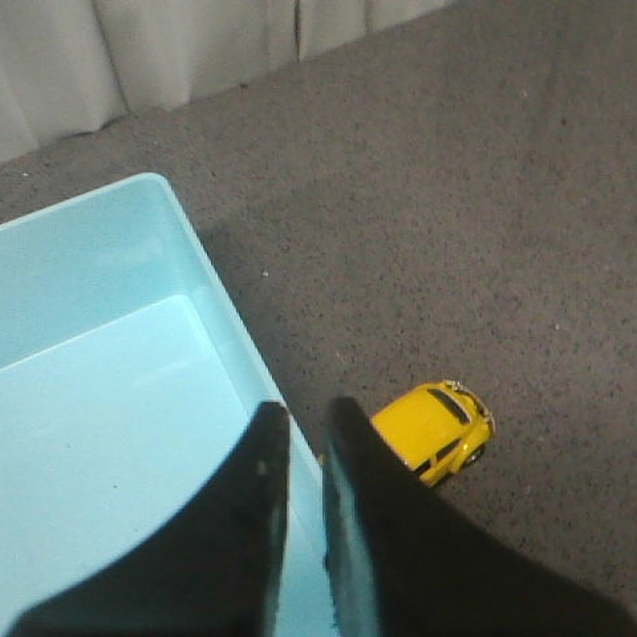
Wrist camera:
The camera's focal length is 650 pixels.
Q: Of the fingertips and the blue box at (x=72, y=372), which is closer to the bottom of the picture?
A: the fingertips
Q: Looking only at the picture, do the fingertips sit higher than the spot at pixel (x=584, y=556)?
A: yes
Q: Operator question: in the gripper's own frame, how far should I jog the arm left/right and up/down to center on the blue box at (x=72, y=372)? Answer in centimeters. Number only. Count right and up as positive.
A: -13.8, -11.7
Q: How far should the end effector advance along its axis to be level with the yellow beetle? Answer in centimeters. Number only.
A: 18.7
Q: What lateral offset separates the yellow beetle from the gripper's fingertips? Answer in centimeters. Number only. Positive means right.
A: +7.2
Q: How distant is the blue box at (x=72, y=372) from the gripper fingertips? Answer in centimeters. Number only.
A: 32.4
